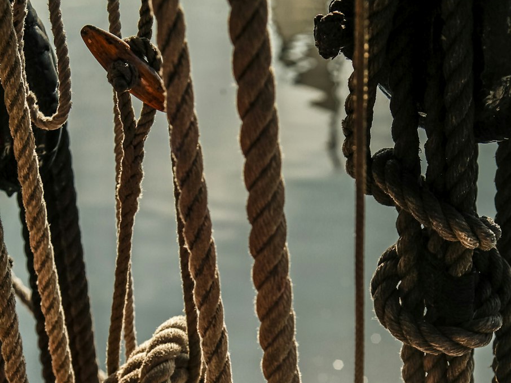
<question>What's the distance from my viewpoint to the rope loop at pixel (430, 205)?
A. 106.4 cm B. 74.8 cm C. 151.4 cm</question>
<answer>A. 106.4 cm</answer>
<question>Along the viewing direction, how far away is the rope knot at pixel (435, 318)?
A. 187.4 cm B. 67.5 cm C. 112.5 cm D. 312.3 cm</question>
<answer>C. 112.5 cm</answer>
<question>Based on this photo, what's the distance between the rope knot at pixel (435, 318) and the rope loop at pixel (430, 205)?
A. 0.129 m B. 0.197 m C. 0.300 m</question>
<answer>A. 0.129 m</answer>
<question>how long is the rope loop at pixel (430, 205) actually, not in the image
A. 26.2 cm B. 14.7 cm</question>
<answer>B. 14.7 cm</answer>
